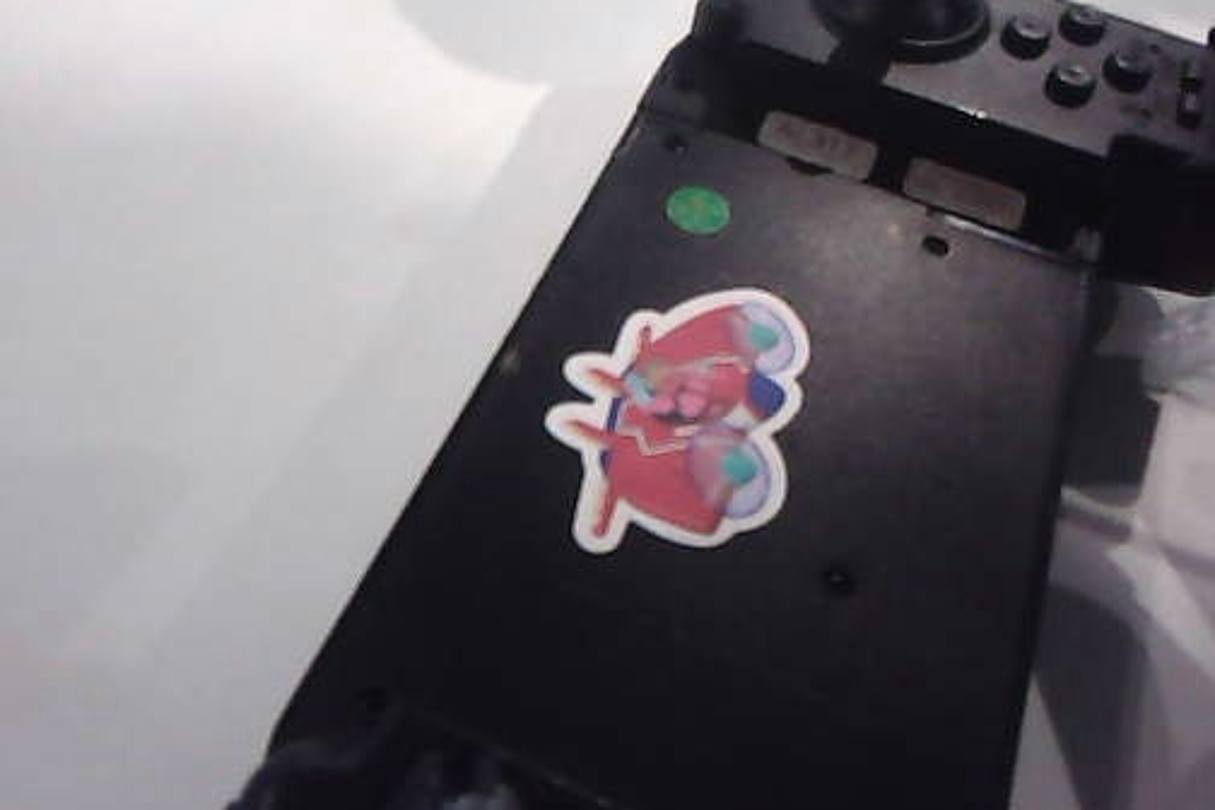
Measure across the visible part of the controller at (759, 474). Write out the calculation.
True span: about 7.7 cm
Endpoints: (501, 350), (1038, 609)
Apparent span = sqrt((1038 - 501)^2 + (609 - 350)^2) = 596 px
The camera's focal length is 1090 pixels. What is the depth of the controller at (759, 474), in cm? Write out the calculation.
Depth = focal length * true span / apparent span = 1090 * 7.7 / 596 = 14.1 cm
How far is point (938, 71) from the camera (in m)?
0.18
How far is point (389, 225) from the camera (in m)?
0.19
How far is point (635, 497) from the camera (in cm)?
14.1
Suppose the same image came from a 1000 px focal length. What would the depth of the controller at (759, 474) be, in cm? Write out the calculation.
Depth = focal length * true span / apparent span = 1000 * 7.7 / 596 = 12.9 cm
